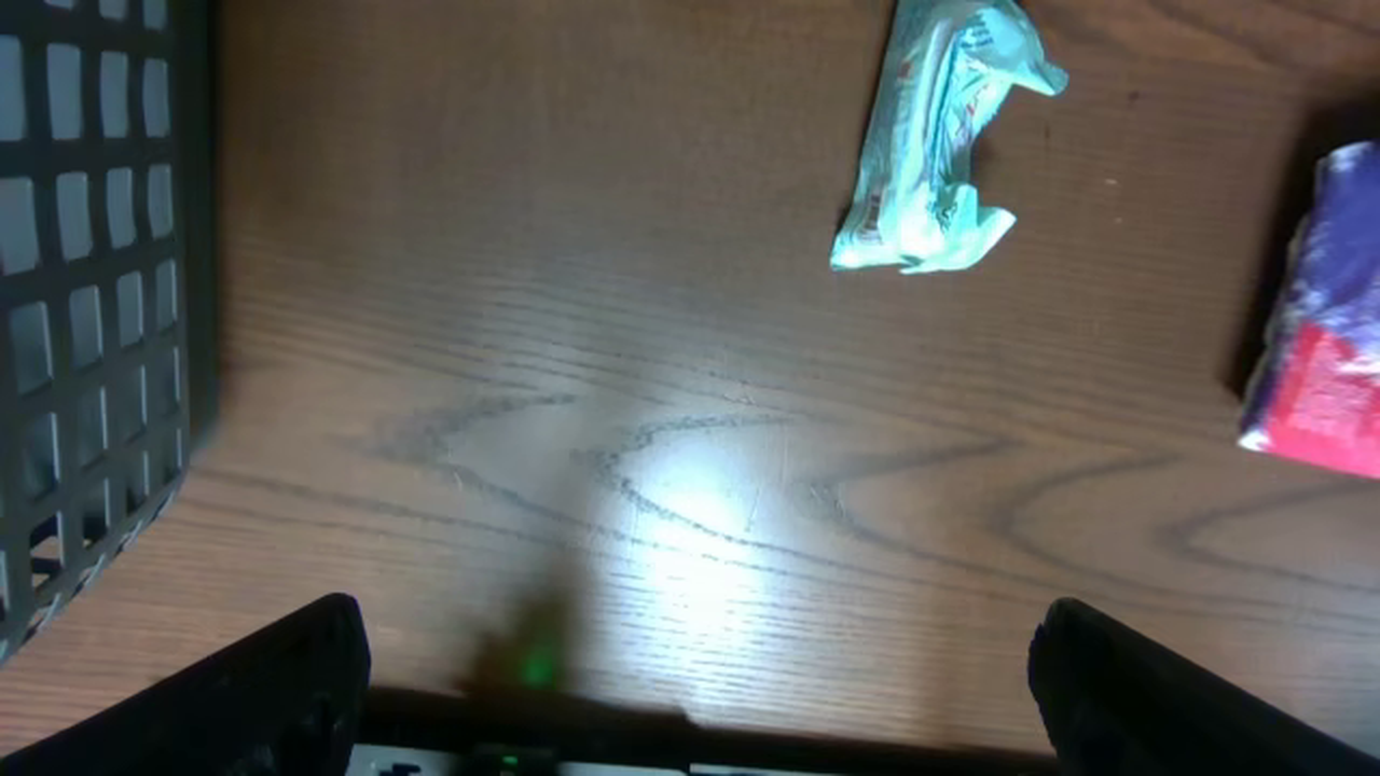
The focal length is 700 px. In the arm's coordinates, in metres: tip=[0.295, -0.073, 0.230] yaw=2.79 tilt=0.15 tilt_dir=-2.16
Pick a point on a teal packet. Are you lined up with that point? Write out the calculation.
Teal packet: at (964, 52)
Where the gripper would land: (677, 303)
Gap right in the picture ~ 0.102 m
Gap up in the picture ~ 0.100 m
Picture right, in the arm's axes = (cos(yaw), sin(yaw)) = (cos(2.79), sin(2.79)) = (-0.939, 0.344)
Picture up, in the arm's axes = (-sin(yaw), cos(yaw)) = (-0.344, -0.939)
Move = gap right * picture right + gap up * picture up = 0.102 * (-0.939, 0.344) + 0.100 * (-0.344, -0.939) = (-0.130, -0.059) m
Target = tip + move = (0.295, -0.073) + (-0.130, -0.059) = (0.165, -0.132) m
Length of the move = sqrt((-0.130)**2 + (-0.059)**2) = 0.143 m
Lined up (within 0.02 m)? 0.143 >= 0.02, so no
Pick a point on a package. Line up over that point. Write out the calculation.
Package: at (1316, 389)
Where the gripper would land: (677, 303)
Gap right in the picture ~ 0.283 m
Gap up in the picture ~ -0.030 m
Picture right, in the arm's axes = (cos(yaw), sin(yaw)) = (cos(2.79), sin(2.79)) = (-0.939, 0.344)
Picture up, in the arm's axes = (-sin(yaw), cos(yaw)) = (-0.344, -0.939)
Move = gap right * picture right + gap up * picture up = 0.283 * (-0.939, 0.344) + (-0.030) * (-0.344, -0.939) = (-0.255, 0.126) m
Target = tip + move = (0.295, -0.073) + (-0.255, 0.126) = (0.040, 0.053) m
Length of the move = sqrt((-0.255)**2 + 0.126**2) = 0.284 m
Lined up already (within 0.02 m)? 0.284 >= 0.02, so no
